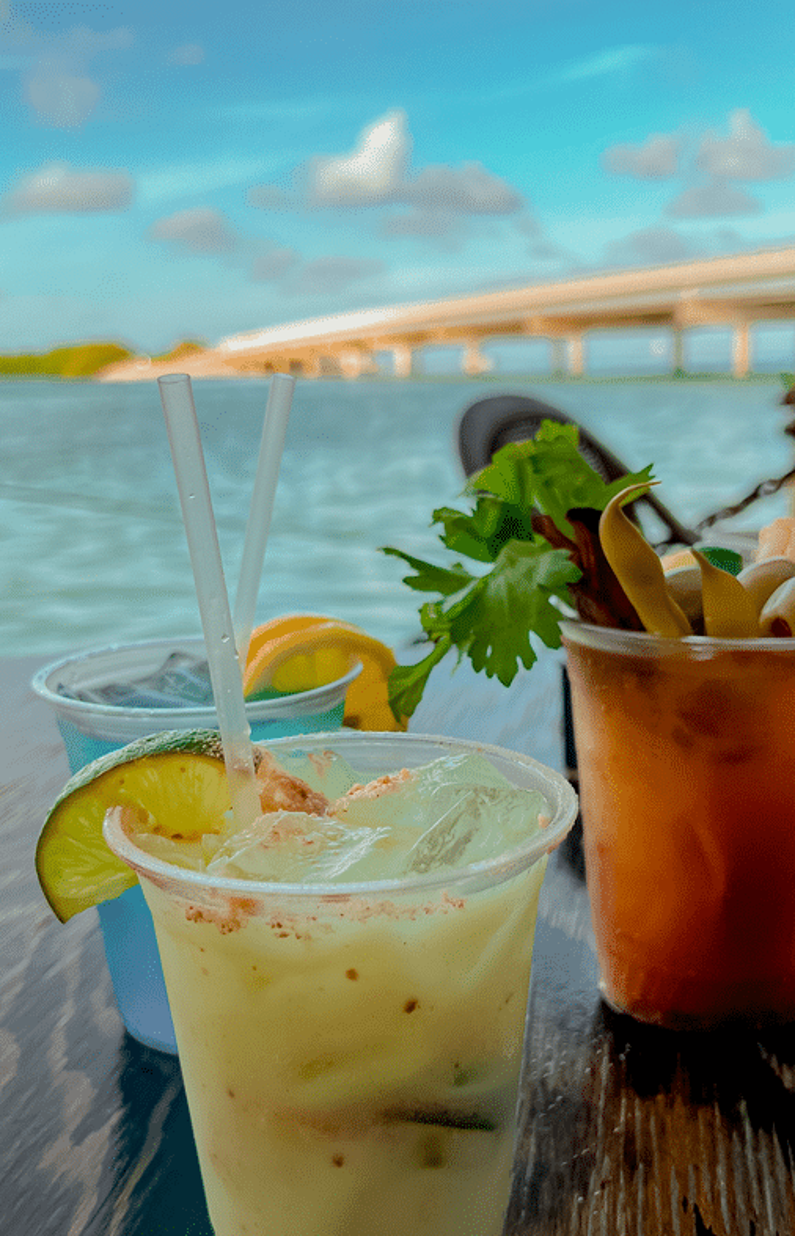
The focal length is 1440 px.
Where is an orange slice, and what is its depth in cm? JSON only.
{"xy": [324, 665], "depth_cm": 39.8}
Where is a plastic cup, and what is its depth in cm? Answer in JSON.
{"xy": [120, 732], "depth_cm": 36.3}
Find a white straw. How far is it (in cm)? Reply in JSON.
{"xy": [211, 591], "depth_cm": 30.3}
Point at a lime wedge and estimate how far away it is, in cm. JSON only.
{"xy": [135, 784], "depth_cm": 30.9}
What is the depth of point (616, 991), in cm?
39.2
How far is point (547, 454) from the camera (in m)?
0.370
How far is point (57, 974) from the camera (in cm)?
41.1
